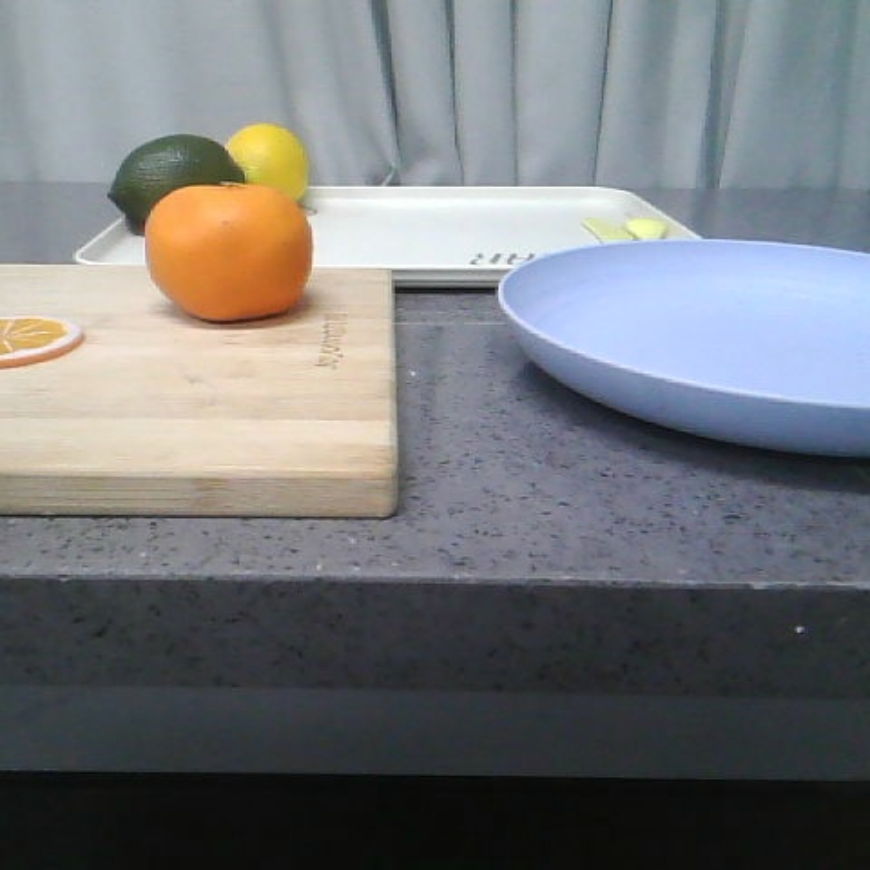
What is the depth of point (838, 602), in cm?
24.5
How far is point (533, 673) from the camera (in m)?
0.26
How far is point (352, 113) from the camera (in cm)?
83.4
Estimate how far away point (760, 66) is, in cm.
78.3
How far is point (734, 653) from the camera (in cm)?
25.2
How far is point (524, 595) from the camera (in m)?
0.25
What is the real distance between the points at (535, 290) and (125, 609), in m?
0.26
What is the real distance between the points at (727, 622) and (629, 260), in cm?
26.4
